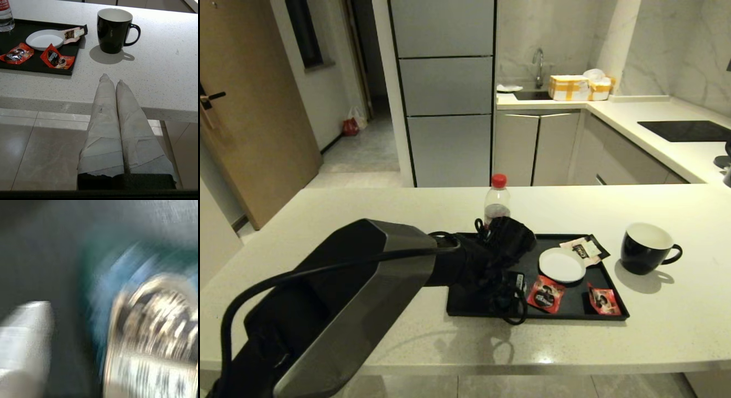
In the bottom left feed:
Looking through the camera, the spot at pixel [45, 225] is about 14.5 cm away.
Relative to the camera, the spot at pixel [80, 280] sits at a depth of 14.2 cm.
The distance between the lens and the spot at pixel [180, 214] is 13.9 cm.
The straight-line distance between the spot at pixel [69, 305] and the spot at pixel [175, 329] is 4.4 cm.
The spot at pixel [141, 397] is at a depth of 12.7 cm.
